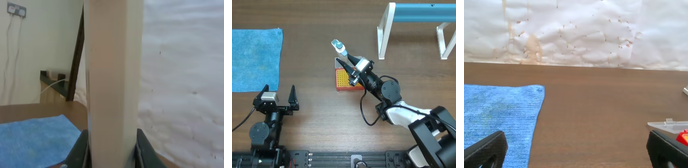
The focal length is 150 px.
> Compute the distance from the fingertips to the cloth seen at (478, 116).
A. 33 cm B. 53 cm C. 13 cm D. 20 cm
A
